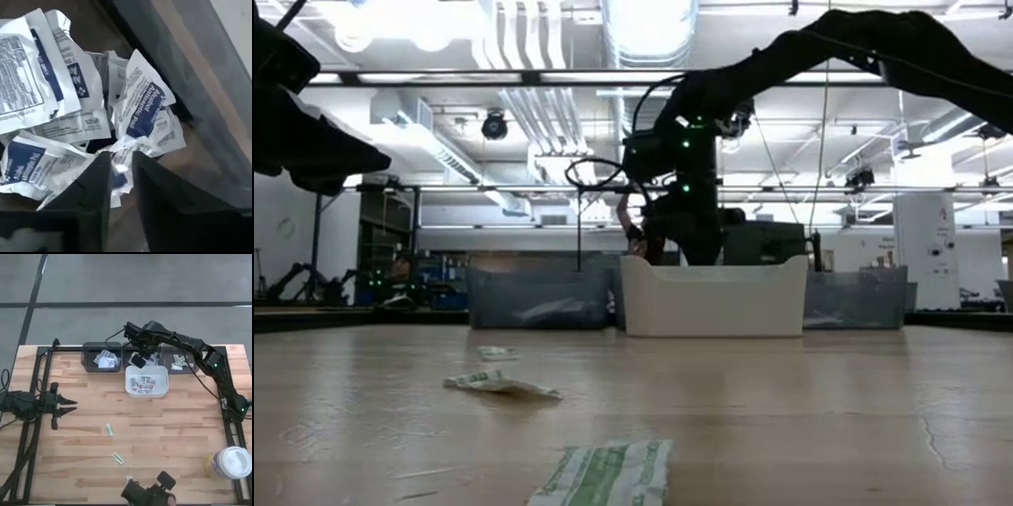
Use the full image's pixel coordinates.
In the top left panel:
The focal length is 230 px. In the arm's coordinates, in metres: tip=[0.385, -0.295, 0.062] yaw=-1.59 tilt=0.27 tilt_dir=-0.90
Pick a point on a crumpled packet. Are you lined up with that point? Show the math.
Crumpled packet: pixel (122, 160)
Spot straight below the gripper: (111, 146)
Offset right in the image ≈ 0.007 m
Offset up in the image ≈ -0.010 m
Image right, in the arm's axes = (cos(yaw), sin(yaw)) = (cos(-1.59), sin(-1.59)) = (-0.019, -1.000)
Image up, in the arm's axes = (-sin(yaw), cos(yaw)) = (1.000, -0.019)
Move = offset right × image right + offset up × image up = 0.007 × (-0.019, -1.000) + (-0.010) × (1.000, -0.019) = (-0.010, -0.007) m
Goal = tip + move = (0.385, -0.295) + (-0.010, -0.007) = (0.375, -0.302) m
Distance to move = √((-0.010)² + (-0.007)²) = 0.012 m
Lined up (within 0.02 m)? 0.012 < 0.02, so yes
